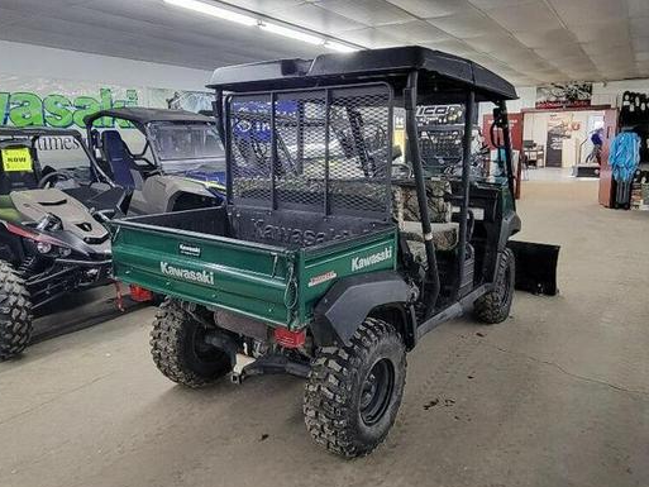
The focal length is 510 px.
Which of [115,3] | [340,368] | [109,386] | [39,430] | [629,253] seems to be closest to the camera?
[340,368]

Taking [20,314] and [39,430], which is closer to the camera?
[39,430]

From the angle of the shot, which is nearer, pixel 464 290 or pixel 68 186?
pixel 464 290

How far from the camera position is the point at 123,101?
30.6 feet

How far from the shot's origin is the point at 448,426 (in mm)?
2772

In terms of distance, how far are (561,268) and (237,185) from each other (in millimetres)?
4437

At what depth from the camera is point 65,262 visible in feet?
12.9

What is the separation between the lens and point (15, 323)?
3.56 m

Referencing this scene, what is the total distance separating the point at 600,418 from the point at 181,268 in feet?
8.00

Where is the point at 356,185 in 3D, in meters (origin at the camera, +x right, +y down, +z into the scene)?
(0.18, -0.33, 2.84)

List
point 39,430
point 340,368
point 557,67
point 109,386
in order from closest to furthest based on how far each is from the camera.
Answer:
point 340,368
point 39,430
point 109,386
point 557,67

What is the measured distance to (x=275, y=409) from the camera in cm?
298

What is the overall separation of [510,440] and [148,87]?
30.6 feet

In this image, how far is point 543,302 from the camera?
4.87 metres

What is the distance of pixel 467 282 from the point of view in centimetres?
355

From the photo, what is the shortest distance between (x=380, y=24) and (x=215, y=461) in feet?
21.4

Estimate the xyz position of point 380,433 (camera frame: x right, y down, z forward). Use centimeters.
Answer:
(28, 96, 256)

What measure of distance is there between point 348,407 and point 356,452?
0.28 m

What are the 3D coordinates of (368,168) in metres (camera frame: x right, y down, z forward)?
(0.24, -0.41, 2.80)

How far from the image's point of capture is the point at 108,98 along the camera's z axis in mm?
9068

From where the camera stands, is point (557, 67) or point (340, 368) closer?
point (340, 368)

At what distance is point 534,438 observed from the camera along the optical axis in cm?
265

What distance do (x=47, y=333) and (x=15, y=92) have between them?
535 centimetres
